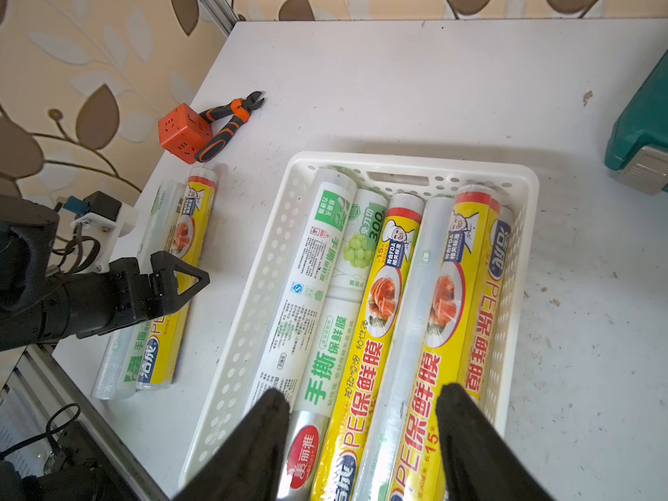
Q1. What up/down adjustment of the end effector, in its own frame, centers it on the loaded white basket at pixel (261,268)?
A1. down 71 millimetres

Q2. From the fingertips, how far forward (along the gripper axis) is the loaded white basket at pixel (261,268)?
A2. about 203 millimetres

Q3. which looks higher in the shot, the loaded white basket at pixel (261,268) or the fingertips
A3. the loaded white basket at pixel (261,268)

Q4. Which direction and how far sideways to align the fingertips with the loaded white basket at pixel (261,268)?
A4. left 105 millimetres

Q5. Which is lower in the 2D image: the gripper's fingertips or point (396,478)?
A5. point (396,478)

